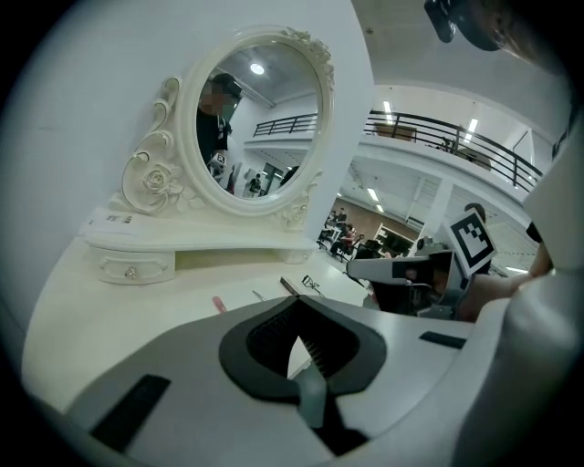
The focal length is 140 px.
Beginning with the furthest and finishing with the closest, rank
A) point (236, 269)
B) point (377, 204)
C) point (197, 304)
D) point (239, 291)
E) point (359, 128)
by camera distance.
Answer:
point (377, 204) > point (359, 128) > point (236, 269) > point (239, 291) > point (197, 304)

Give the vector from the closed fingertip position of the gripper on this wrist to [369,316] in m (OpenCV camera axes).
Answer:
(0.038, -0.002, -0.040)

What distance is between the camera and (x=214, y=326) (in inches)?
2.42

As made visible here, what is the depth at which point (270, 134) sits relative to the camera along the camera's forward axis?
174.96 inches

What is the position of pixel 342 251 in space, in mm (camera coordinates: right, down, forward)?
(1397, 552, 3805)

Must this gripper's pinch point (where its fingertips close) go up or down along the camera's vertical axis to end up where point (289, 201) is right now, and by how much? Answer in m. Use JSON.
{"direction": "up", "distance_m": 0.179}

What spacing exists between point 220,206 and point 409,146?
303.1 centimetres

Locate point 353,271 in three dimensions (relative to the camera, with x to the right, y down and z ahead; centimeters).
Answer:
(7.7, 5.1, 16.7)

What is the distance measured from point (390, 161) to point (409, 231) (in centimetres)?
315.8

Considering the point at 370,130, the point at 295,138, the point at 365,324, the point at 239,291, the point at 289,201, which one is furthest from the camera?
the point at 295,138

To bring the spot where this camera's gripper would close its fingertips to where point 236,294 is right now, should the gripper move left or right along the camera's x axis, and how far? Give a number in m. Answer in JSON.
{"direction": "left", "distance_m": 0.145}

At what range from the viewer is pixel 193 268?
30.8 cm

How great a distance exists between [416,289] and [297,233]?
574 millimetres

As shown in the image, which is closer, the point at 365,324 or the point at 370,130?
the point at 365,324

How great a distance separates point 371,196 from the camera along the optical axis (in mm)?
4162

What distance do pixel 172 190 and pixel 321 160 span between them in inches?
22.27

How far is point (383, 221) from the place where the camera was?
14.777 feet

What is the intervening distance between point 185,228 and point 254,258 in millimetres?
256

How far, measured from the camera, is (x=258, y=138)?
4.655 metres

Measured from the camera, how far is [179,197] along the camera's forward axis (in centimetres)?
28.8

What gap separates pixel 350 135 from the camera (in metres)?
0.689

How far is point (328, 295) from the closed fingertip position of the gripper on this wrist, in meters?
0.396

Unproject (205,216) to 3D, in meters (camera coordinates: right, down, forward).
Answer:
(-0.254, -0.045, 0.359)

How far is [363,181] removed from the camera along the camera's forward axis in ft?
13.108

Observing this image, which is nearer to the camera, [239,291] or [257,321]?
[257,321]

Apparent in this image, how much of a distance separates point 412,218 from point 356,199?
2.162 metres

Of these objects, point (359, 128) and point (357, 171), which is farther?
point (357, 171)
